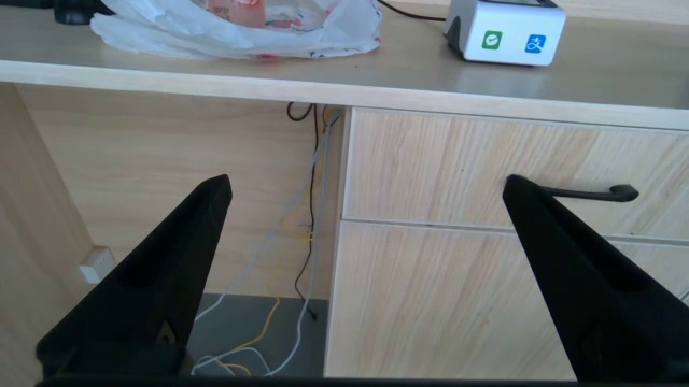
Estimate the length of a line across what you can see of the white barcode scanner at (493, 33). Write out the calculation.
Real span ≈ 12.9 cm
Edges: (444, 33), (562, 33)
Apparent span = 562 − 444 = 118 px
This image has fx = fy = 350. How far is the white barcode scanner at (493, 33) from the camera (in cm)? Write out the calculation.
Depth = focal length × real span / apparent span = 350 × 12.9 / 118 = 38.3 cm
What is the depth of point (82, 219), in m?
1.102
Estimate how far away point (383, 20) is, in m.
0.489
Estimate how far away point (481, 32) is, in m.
0.361
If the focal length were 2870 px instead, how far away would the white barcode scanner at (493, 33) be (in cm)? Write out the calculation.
Depth = focal length × real span / apparent span = 2870 × 12.9 / 118 = 313.8 cm
